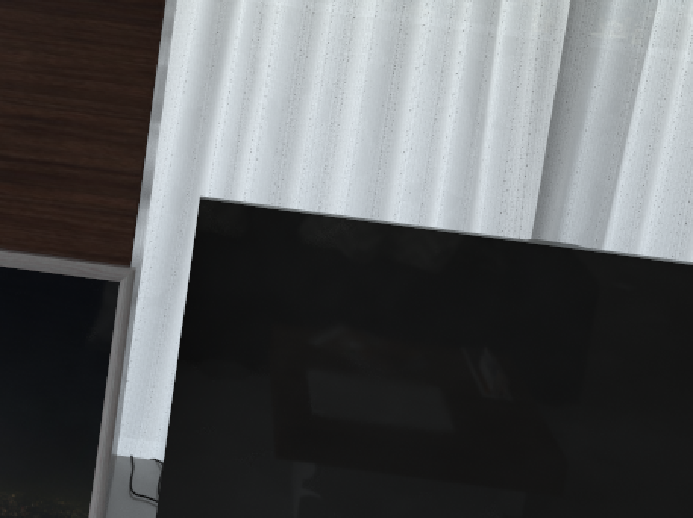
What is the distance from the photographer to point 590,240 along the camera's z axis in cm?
371

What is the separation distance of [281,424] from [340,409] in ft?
0.35

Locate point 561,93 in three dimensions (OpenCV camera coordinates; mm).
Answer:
(574, -444, 3627)

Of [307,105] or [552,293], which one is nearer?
[552,293]

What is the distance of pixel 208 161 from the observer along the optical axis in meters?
3.64

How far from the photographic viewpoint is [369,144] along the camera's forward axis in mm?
3650

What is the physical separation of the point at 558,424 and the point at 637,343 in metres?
0.20

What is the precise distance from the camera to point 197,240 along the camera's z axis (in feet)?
7.50

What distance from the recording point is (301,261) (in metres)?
2.31

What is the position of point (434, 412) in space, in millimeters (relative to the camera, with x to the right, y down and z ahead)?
(148, 259, 2414)

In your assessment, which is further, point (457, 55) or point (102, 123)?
point (457, 55)

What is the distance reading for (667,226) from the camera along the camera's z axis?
3764mm

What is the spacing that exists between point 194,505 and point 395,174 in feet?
4.89

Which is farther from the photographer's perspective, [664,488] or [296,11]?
[296,11]

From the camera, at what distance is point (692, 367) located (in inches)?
95.6

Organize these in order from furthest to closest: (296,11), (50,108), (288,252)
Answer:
(296,11) → (288,252) → (50,108)

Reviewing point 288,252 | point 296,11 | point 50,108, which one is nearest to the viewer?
point 50,108

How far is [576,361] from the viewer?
7.90 ft

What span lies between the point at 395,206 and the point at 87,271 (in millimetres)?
1725

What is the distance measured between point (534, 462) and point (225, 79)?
5.08ft

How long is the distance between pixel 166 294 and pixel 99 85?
1.68m

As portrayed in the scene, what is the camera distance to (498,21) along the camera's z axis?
3.58m

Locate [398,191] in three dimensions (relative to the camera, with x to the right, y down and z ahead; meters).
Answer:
(0.14, -0.19, 3.73)
